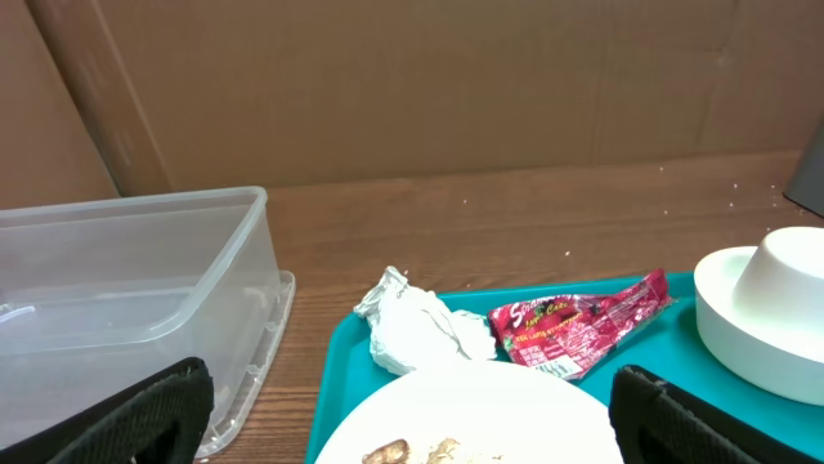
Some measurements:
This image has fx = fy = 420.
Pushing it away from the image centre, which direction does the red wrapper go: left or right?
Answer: right
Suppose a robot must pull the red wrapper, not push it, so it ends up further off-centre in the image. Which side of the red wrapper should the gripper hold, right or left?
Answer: right
